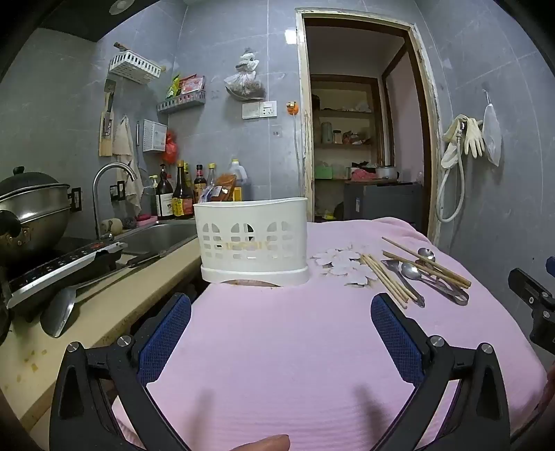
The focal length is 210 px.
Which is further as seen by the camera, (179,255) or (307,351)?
(179,255)

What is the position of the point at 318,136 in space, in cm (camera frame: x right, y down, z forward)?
(42.2, -104.9, 209.4)

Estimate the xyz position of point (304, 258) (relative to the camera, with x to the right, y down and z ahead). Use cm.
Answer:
(3.9, 3.8, 33.0)

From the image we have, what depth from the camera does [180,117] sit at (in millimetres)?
962

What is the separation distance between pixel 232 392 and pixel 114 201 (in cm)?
88.4

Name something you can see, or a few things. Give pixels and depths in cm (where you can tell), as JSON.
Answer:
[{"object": "pink cloth", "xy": [284, 346], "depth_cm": 19.1}, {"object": "lidded pot", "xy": [33, 208]}, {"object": "white caddy", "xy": [253, 239], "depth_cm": 30.8}, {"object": "steel turner", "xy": [57, 312]}, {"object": "sink", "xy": [156, 237], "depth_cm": 79.9}]

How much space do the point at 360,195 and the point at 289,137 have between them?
678 mm

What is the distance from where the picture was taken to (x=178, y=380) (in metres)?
0.14

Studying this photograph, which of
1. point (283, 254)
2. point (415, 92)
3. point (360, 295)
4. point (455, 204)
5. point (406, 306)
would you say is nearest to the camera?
point (406, 306)

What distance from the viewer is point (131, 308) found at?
0.24m

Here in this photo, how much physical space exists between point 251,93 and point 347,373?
3.466ft

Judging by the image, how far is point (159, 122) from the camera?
2.954ft

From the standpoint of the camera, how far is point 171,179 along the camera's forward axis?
95.8cm

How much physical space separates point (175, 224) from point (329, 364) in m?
0.82

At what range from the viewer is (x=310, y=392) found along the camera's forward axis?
5.27 inches

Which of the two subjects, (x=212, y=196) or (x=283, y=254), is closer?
(x=283, y=254)

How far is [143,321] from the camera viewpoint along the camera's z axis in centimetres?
24.7

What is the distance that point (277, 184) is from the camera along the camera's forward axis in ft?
3.27
